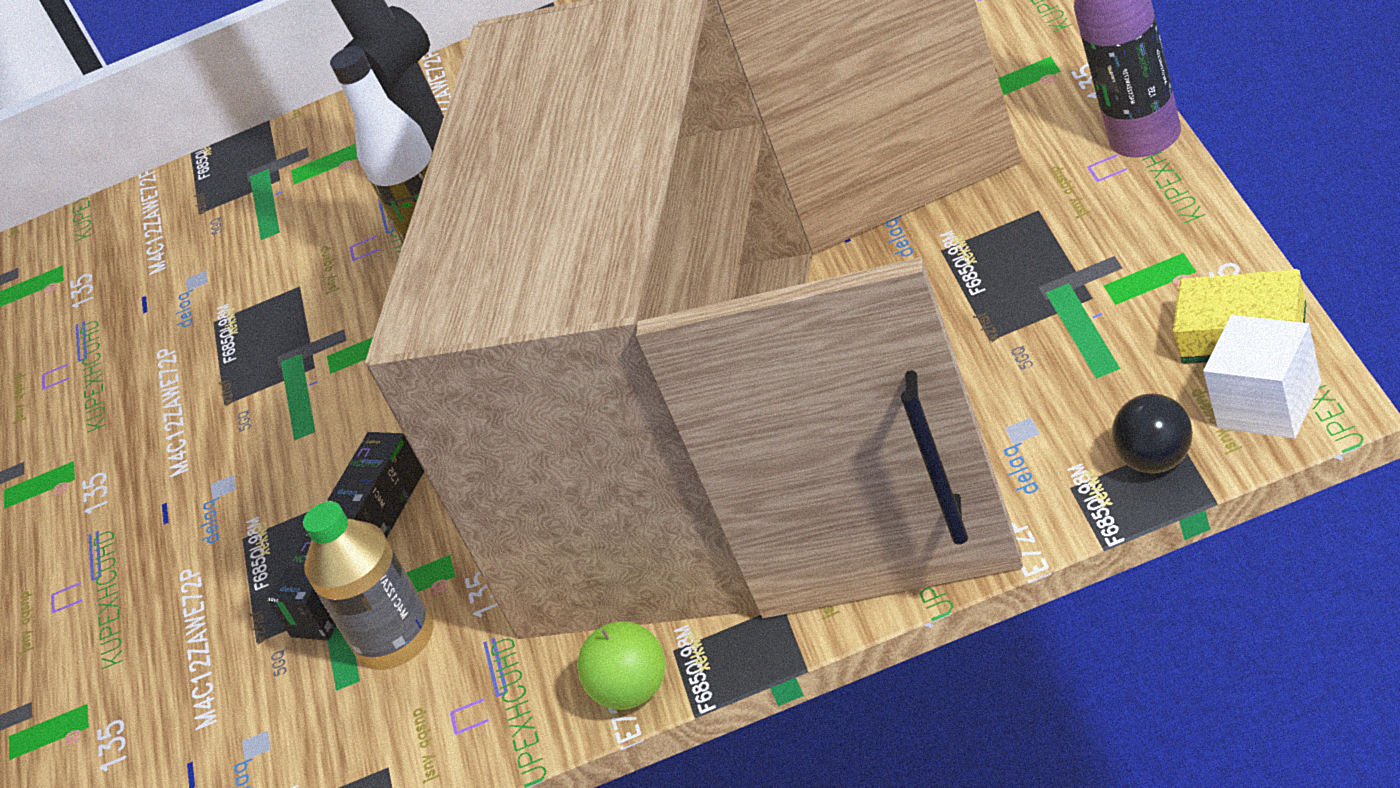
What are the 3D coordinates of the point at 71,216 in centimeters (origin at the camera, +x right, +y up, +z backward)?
(-62.8, 17.7, -250.8)

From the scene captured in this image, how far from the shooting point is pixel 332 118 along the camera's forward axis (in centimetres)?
248.7

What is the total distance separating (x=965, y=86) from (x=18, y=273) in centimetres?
99.2

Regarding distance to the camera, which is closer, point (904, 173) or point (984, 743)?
point (904, 173)

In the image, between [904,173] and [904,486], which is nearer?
[904,486]

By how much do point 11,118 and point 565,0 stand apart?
556 millimetres

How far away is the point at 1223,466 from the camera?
5.821 ft

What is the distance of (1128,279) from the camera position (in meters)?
1.947

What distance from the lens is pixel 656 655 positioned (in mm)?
1761

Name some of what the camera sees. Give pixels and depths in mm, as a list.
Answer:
- sponge [1227, 299]: 1843 mm
- bottle [365, 589]: 1839 mm

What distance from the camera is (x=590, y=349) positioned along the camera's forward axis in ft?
5.421

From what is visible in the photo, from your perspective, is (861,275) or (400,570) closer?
(861,275)

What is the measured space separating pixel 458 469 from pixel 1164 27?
193.5 centimetres

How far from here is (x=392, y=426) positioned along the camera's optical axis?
2.103 m

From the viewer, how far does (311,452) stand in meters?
2.112

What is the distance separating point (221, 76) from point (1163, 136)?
3.161 feet

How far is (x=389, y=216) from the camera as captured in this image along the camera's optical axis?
7.190 ft

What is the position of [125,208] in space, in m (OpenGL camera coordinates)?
(-0.570, 0.184, -2.487)
